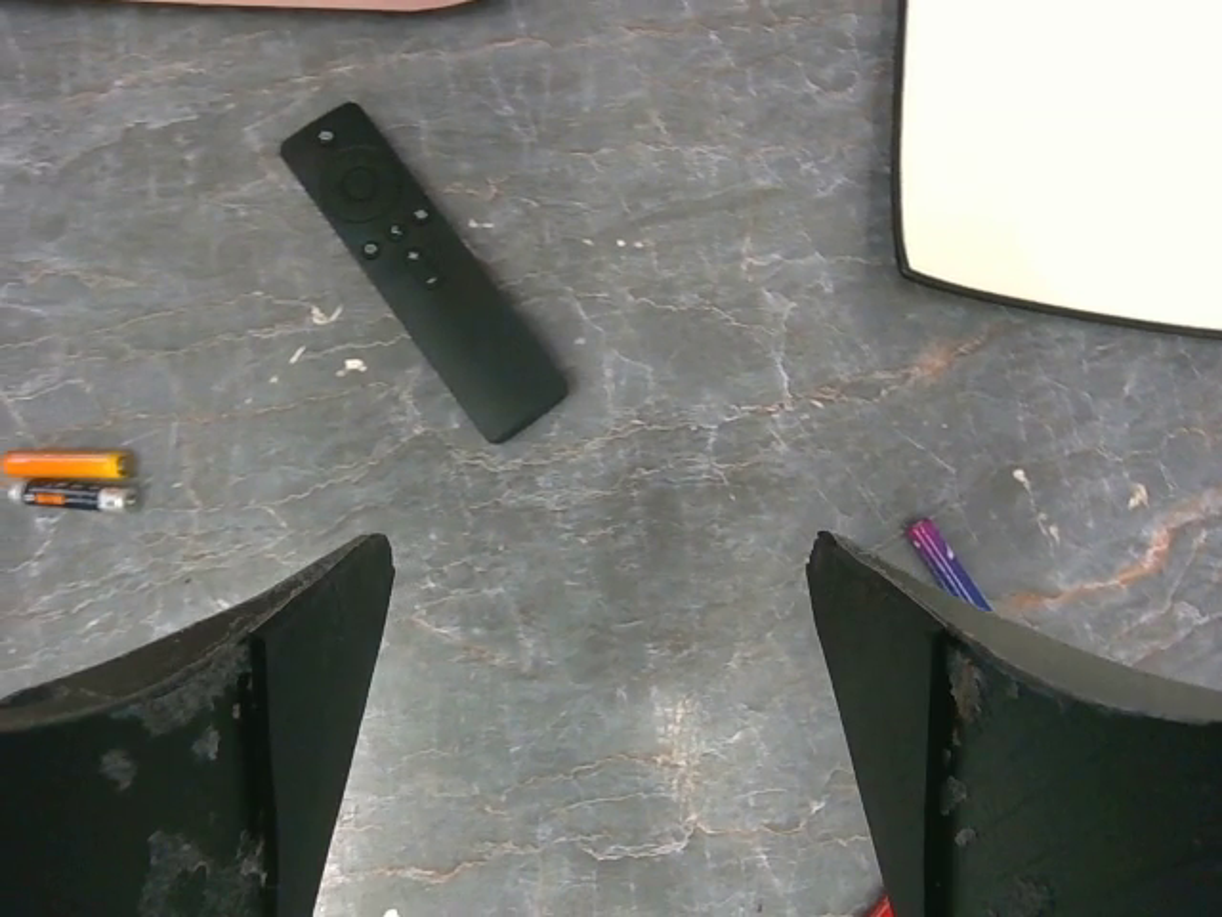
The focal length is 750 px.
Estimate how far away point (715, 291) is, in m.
0.303
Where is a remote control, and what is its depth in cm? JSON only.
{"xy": [503, 377], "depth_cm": 28.3}
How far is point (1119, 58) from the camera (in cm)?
31.2
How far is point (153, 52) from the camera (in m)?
0.312
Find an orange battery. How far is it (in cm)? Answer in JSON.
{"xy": [58, 463], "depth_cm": 27.4}
